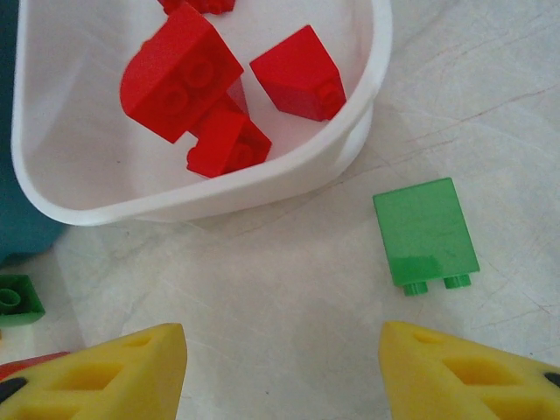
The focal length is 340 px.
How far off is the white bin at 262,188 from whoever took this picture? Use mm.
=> approx. 120 millimetres
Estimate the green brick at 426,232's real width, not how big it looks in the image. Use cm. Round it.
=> approx. 3 centimetres
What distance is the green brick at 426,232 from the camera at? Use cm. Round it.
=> approx. 14 centimetres
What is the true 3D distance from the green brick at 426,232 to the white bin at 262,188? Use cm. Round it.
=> approx. 7 centimetres
